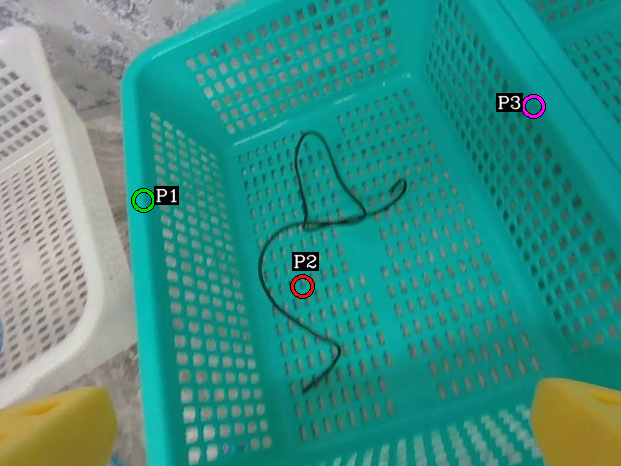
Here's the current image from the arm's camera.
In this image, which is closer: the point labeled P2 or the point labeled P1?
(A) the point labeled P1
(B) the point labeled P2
(A) the point labeled P1
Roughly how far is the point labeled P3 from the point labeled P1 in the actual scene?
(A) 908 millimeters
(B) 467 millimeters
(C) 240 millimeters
(C) 240 millimeters
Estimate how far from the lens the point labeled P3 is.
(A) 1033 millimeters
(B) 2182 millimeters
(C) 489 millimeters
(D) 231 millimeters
(D) 231 millimeters
